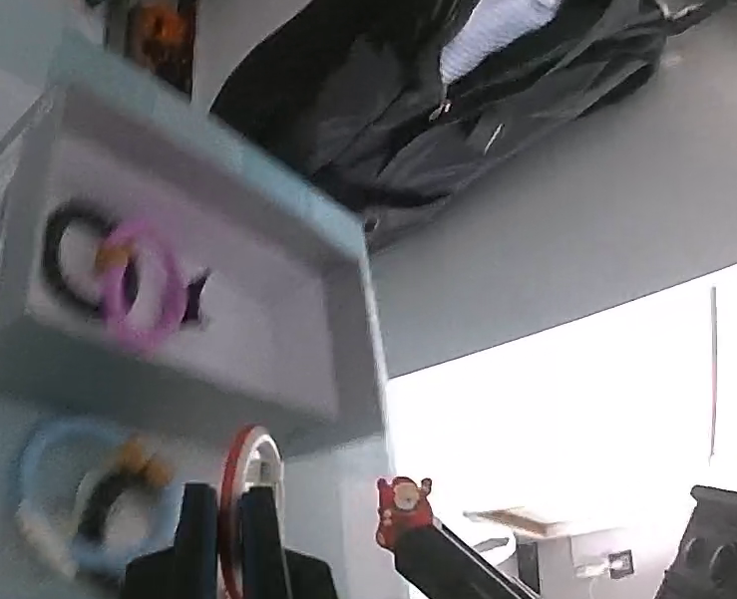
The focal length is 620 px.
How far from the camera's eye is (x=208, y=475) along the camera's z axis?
253mm

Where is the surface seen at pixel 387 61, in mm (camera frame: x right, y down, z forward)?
(23, -198, 487)

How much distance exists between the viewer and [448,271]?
58.2 centimetres

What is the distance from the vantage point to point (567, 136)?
56.2 centimetres

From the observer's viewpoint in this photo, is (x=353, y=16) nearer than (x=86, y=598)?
No

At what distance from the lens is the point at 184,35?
109.0 centimetres

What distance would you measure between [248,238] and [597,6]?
0.370m

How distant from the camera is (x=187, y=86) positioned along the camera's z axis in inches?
41.12

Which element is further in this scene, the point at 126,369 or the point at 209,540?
the point at 126,369

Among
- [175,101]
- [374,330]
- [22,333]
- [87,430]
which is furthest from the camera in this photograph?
[175,101]

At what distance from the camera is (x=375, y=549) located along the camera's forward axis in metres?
0.349

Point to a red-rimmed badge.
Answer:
(249, 475)

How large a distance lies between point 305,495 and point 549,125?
376 millimetres

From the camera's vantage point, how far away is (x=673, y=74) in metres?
0.520

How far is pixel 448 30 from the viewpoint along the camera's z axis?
1.341ft

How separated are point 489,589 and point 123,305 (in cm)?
16.9

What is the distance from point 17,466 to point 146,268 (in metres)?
0.111

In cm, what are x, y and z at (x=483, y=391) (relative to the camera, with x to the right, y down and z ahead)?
(12.0, 9.1, 62.1)
